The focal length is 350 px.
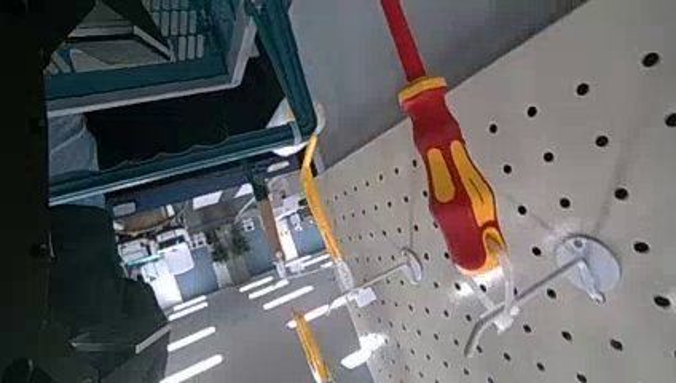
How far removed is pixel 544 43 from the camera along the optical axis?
0.190m

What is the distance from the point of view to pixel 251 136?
220mm

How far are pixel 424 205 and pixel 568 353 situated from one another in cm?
14.8

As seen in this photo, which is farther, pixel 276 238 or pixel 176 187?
pixel 176 187

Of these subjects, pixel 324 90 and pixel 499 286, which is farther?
pixel 324 90

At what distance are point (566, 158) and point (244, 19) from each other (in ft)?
0.821

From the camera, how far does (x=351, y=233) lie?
0.452 meters

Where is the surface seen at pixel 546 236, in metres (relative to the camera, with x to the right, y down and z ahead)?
(0.131, 0.026, 0.218)

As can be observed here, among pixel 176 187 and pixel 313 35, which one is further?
pixel 176 187

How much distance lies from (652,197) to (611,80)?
0.060m

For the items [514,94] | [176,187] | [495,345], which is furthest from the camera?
[176,187]

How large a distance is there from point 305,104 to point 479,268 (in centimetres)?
14.9

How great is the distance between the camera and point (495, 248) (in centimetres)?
16.1

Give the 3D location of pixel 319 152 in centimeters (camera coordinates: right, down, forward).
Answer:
(-3.3, -7.0, 55.8)

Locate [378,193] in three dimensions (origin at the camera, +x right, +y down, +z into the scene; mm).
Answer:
(41, -2, 371)

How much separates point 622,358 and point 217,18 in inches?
16.39

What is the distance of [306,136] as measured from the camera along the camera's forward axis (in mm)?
233

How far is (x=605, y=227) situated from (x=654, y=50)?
0.089 meters

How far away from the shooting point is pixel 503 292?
10.23 inches

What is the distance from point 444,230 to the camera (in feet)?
0.554

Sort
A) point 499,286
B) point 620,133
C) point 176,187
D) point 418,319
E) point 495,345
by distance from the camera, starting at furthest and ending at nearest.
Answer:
point 176,187, point 418,319, point 495,345, point 499,286, point 620,133

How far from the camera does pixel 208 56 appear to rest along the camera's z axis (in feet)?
1.190

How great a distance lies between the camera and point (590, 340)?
8.30 inches
